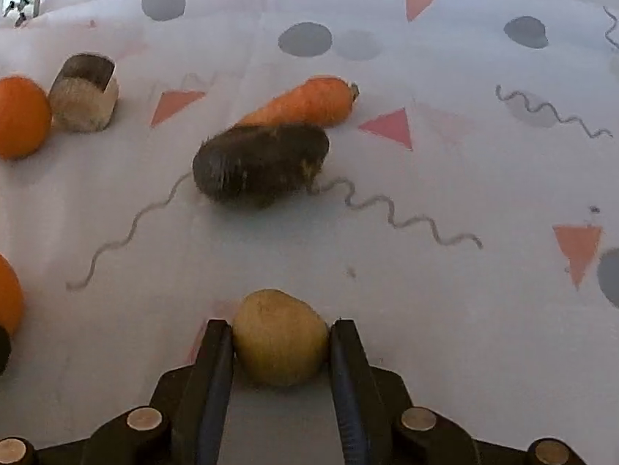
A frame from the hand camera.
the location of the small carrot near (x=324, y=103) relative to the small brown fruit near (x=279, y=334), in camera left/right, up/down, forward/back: 0.019 meters to the right, 0.077 meters up and 0.079 meters forward
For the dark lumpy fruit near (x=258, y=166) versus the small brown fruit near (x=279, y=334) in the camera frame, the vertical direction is up.
